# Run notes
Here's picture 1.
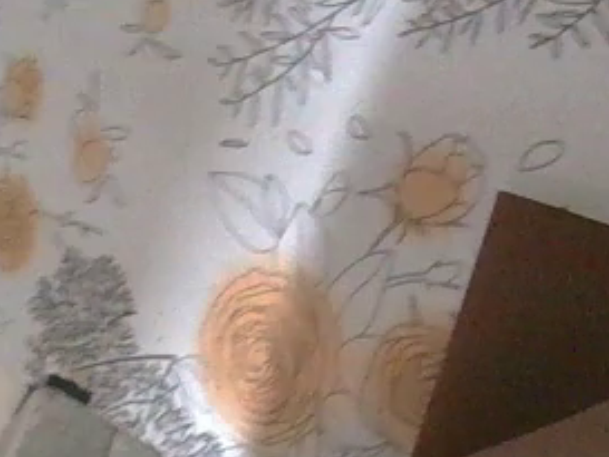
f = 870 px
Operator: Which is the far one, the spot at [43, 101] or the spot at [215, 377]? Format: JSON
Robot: {"estimate": "spot at [43, 101]"}
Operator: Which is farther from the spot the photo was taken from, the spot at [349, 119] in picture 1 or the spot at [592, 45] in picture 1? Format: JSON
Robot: {"estimate": "spot at [349, 119] in picture 1"}
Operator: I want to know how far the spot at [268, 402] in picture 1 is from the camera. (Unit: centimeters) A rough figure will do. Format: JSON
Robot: {"estimate_cm": 19}
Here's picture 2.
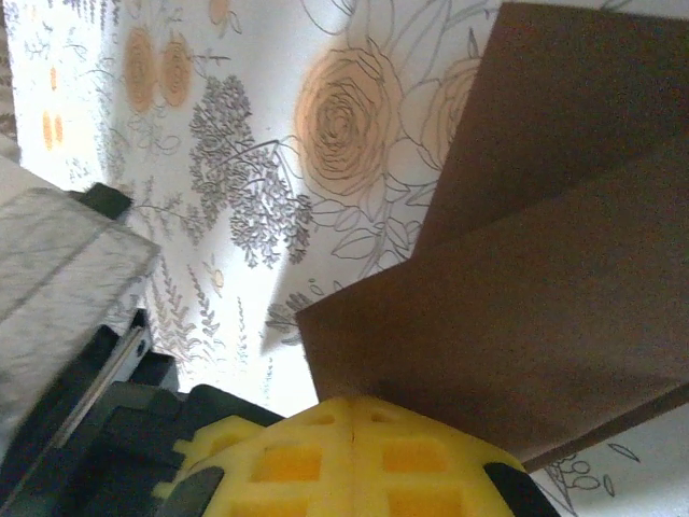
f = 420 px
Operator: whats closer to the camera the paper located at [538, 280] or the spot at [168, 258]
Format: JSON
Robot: {"estimate": "paper located at [538, 280]"}
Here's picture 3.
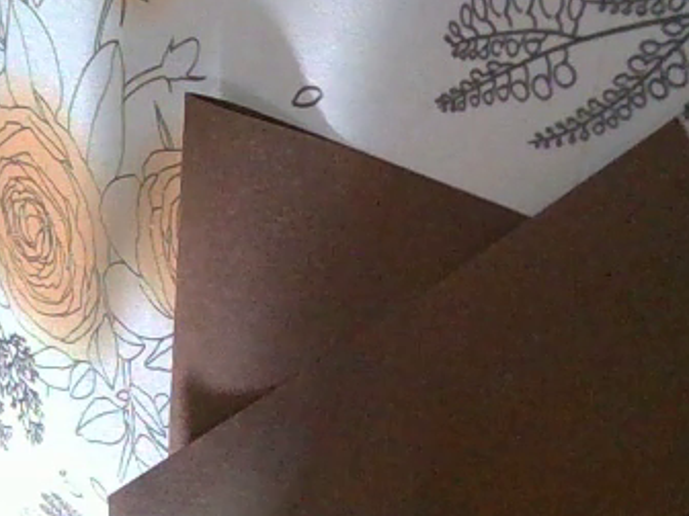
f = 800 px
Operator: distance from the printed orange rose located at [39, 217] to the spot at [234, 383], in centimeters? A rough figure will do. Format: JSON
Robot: {"estimate_cm": 5}
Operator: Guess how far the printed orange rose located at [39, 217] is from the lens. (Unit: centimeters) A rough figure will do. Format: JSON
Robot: {"estimate_cm": 13}
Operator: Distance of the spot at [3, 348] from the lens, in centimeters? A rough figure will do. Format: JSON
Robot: {"estimate_cm": 15}
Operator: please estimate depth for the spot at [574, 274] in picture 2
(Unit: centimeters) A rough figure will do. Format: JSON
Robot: {"estimate_cm": 6}
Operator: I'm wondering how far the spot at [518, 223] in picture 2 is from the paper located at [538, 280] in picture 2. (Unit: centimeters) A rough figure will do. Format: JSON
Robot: {"estimate_cm": 1}
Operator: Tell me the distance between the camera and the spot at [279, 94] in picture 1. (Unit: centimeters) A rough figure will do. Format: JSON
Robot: {"estimate_cm": 19}
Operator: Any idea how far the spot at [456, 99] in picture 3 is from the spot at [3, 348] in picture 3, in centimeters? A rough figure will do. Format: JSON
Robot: {"estimate_cm": 11}
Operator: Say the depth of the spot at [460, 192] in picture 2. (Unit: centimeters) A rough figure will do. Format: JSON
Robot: {"estimate_cm": 9}
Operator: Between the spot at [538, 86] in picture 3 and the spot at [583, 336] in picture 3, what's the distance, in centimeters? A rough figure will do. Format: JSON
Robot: {"estimate_cm": 2}
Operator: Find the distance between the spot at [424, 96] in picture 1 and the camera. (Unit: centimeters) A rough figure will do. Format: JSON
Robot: {"estimate_cm": 17}
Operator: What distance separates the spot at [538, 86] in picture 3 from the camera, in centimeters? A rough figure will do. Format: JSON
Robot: {"estimate_cm": 7}
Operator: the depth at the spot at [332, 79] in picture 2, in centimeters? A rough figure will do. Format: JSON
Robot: {"estimate_cm": 12}
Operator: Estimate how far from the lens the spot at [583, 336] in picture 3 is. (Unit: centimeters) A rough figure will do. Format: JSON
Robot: {"estimate_cm": 7}
